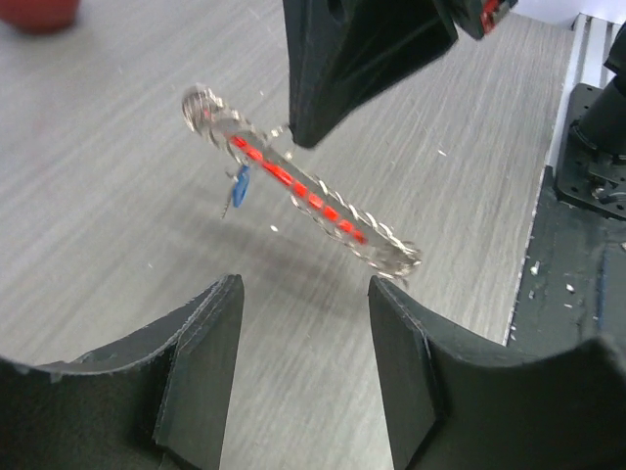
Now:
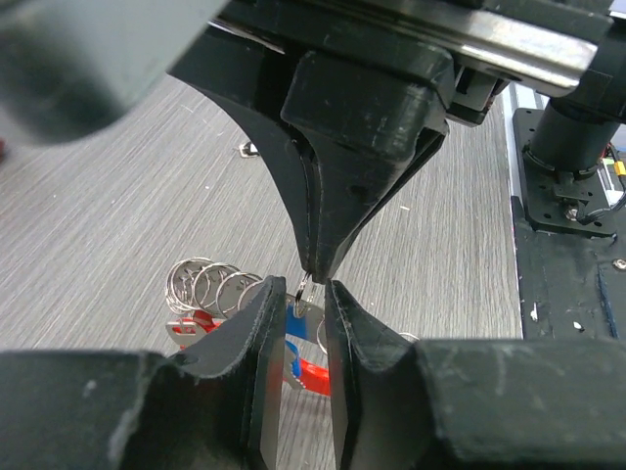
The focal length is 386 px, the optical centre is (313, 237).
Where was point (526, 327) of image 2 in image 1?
[524, 278]
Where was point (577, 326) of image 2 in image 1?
[569, 288]
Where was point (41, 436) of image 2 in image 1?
on the gripper
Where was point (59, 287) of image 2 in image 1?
[118, 151]
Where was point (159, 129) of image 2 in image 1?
[224, 28]
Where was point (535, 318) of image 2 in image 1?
[534, 273]
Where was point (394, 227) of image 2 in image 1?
[428, 167]
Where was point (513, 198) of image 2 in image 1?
[547, 167]
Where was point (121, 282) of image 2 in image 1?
[173, 159]
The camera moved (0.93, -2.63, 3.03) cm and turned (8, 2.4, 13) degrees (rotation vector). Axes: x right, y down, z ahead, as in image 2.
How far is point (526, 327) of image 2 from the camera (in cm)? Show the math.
In image 1: (524, 278)
Lens distortion: small
Corrected for the turn = (524, 278) rotated by (-8, -2.4, -13) degrees = (517, 285)
Shift in y = 285 - 327 = -42 px
Pixels from centre = 285 - 237 = 48 px
Depth = (focal length * move down - pixels from centre * move ahead) / shift = (386 * (-2.63) - 48 * 3.03) / (-42) = (-1015.18 - 145.44) / (-42) = -1160.62 / (-42) = 27.6 cm
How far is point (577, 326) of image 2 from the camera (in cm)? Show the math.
In image 1: (569, 288)
Lens distortion: small
Corrected for the turn = (569, 288) rotated by (-8, -2.4, -13) degrees = (561, 284)
Shift in y = 284 - 326 = -42 px
Pixels from centre = 284 - 237 = 47 px
Depth = (focal length * move down - pixels from centre * move ahead) / shift = (386 * (-2.63) - 47 * 3.03) / (-42) = (-1015.18 - 142.41) / (-42) = -1157.59 / (-42) = 27.6 cm
